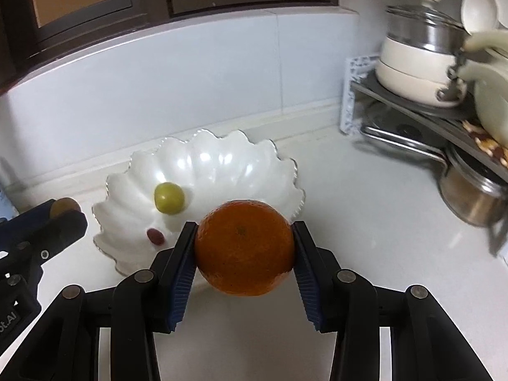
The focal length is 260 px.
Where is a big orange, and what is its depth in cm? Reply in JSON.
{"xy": [245, 247], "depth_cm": 9.5}
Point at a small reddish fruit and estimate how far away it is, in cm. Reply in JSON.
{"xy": [155, 235], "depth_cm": 32.2}
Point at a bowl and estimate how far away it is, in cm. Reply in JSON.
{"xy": [261, 160], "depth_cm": 39.1}
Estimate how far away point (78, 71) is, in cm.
33.7
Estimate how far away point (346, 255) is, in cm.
29.2
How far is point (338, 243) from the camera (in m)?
0.310
